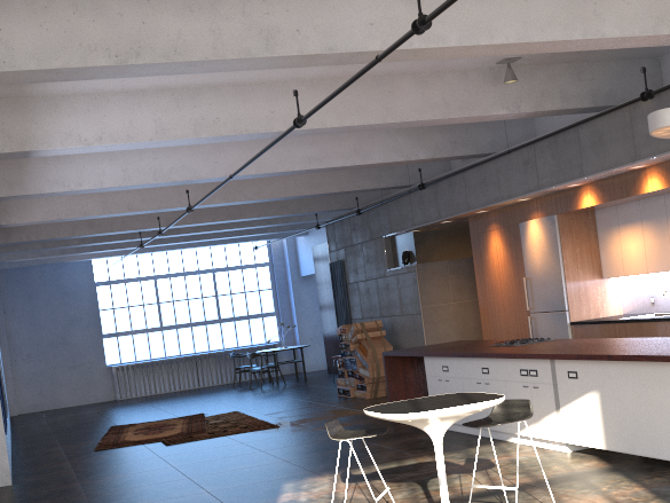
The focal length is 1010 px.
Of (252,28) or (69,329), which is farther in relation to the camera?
(69,329)

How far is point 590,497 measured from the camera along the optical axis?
7.40 metres

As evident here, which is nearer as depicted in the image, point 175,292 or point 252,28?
point 252,28

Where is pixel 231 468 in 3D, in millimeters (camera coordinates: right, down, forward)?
(-1152, 2418, 11160)

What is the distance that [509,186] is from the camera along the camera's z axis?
13.3 meters

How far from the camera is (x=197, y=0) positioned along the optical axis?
7.23m

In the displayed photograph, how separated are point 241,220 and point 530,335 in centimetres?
717

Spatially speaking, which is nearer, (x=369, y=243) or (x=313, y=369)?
(x=369, y=243)

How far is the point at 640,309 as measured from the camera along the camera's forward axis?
13.0 m

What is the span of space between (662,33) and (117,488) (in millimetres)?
6961

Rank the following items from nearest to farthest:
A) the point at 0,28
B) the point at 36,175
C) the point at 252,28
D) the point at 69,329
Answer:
the point at 0,28, the point at 252,28, the point at 36,175, the point at 69,329

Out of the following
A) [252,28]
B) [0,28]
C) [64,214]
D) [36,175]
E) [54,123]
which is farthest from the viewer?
[64,214]

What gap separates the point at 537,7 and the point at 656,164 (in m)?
3.76

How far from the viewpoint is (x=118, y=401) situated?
24.5 meters

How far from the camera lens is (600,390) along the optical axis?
8719 mm

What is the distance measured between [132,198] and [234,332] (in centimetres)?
1118

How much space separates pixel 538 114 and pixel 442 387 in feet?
10.8

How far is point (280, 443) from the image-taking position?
12.7m

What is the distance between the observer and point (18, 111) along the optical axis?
31.5ft

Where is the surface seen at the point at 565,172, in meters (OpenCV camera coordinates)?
(2.67, -0.91, 11.98)

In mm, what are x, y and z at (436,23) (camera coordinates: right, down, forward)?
(756, -1690, 7779)

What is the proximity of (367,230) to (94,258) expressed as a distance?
8.23m

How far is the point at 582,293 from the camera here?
1317 centimetres
